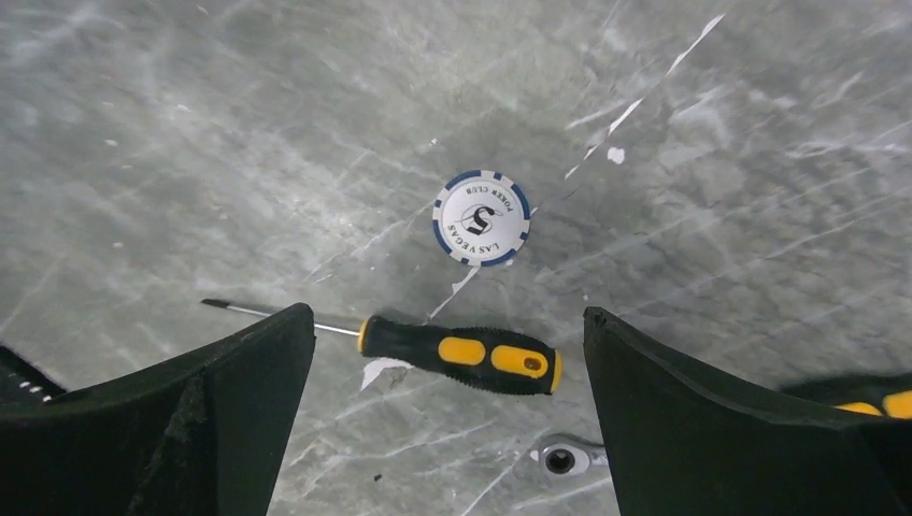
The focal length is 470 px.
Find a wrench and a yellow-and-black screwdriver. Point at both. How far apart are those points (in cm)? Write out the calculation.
Wrench: pixel (568, 454), depth ≈ 21.3 cm
Yellow-and-black screwdriver: pixel (492, 359), depth ≈ 18.4 cm
Difference in the image plane ≈ 6.2 cm
Depth difference = 21.3 - 18.4 = 2.9 cm
Distance = √(difference in the image plane² + depth difference²) = √(6.2² + 2.9²) = 6.8 cm
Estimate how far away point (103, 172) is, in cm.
19.8
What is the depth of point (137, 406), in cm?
7.0
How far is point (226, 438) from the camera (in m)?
0.095
